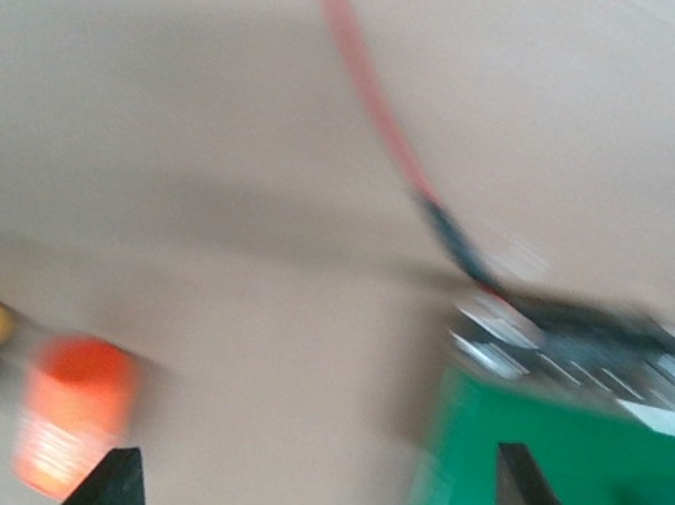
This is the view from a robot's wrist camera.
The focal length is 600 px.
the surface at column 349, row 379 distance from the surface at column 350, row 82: 17.0 centimeters
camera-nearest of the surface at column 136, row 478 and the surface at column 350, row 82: the surface at column 136, row 478
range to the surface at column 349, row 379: 35.3 centimeters
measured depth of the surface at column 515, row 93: 27.9 centimeters
